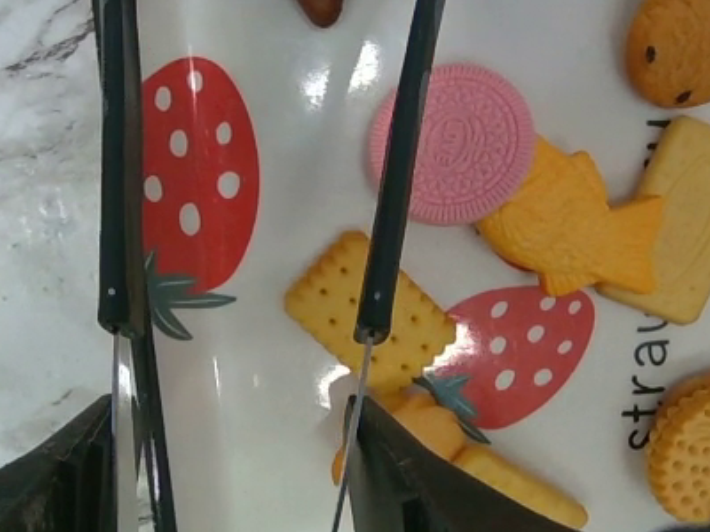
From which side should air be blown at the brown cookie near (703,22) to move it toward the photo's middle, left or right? Right
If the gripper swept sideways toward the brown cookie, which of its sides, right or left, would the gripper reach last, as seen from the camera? Right
